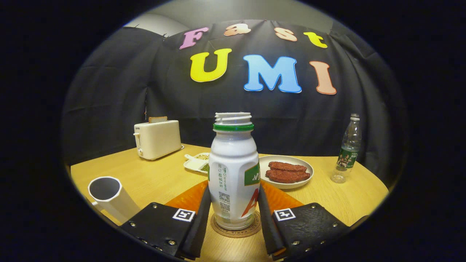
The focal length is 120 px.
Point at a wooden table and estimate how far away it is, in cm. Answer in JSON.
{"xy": [153, 178], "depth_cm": 27.4}
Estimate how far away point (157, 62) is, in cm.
72.7
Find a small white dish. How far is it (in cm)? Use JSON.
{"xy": [197, 162], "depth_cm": 37.2}
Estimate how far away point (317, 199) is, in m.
0.180
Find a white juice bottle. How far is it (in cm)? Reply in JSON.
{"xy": [233, 171], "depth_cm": 9.3}
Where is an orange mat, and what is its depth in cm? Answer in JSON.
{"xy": [182, 199], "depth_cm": 8.9}
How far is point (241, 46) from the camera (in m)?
0.589
